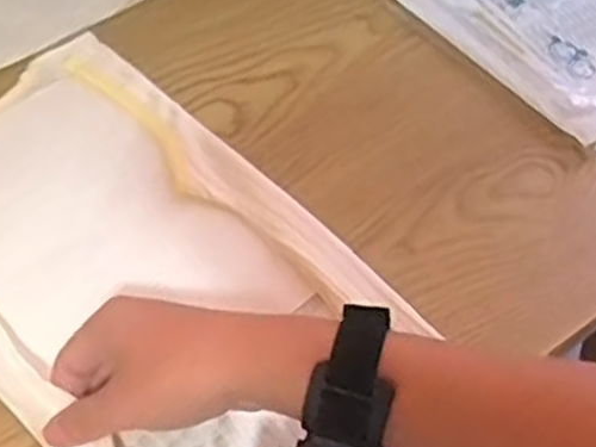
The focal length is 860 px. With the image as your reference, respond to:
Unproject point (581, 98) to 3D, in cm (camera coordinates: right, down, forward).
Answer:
(19.5, -8.6, 58.2)

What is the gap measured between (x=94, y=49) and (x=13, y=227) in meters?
0.15

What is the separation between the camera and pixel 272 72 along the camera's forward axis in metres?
0.63

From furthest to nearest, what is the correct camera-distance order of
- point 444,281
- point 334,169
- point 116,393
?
point 334,169
point 444,281
point 116,393

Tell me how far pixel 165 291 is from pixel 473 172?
21.2cm

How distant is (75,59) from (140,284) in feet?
0.63

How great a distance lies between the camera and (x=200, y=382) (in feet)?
1.23

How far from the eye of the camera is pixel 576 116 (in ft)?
1.86

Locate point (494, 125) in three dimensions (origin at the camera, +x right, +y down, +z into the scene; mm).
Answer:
(136, -67, 589)

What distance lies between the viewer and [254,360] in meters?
0.37

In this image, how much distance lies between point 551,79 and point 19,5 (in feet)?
1.30

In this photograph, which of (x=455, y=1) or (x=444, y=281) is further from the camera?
(x=455, y=1)

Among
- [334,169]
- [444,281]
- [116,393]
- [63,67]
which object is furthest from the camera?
[63,67]

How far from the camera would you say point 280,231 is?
525 mm

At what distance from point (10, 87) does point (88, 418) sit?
28.9cm

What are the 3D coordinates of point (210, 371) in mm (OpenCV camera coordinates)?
(-37, 64, 373)

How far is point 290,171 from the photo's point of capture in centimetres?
56.5

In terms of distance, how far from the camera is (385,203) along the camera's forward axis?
0.56 metres

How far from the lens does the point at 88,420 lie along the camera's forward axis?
1.379ft

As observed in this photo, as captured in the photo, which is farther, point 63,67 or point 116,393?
point 63,67

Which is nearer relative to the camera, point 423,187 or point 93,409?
point 93,409

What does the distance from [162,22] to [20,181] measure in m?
0.17

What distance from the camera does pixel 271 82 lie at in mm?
620
